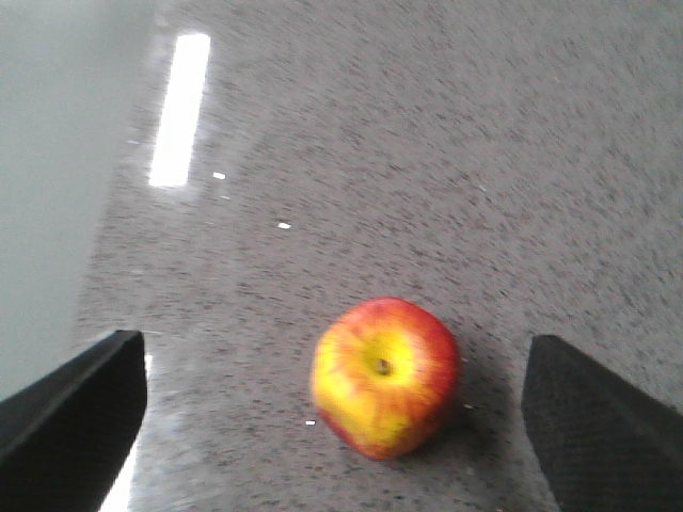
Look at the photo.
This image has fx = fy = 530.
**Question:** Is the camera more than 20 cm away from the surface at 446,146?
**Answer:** Yes

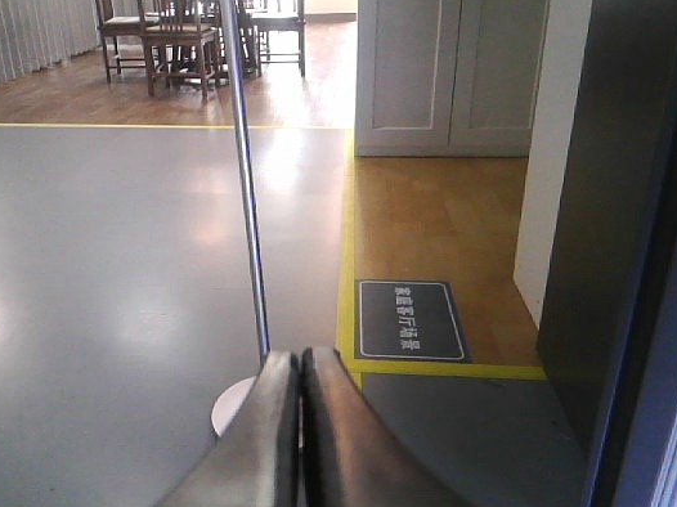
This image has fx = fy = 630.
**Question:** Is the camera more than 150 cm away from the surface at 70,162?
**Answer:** Yes

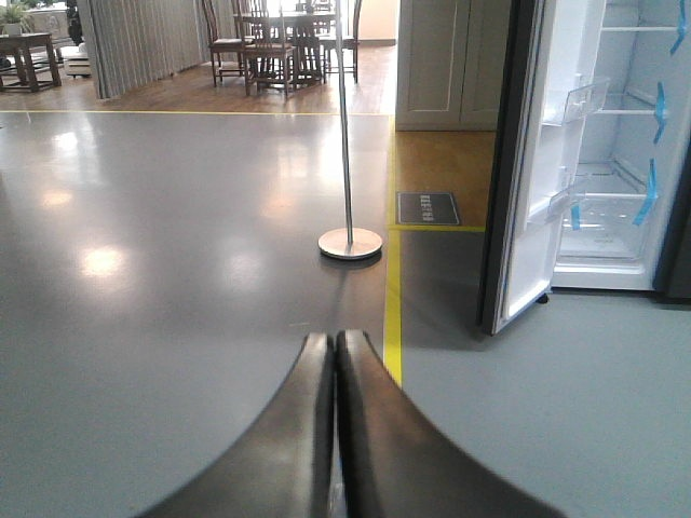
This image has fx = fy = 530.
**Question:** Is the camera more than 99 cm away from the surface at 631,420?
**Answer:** Yes

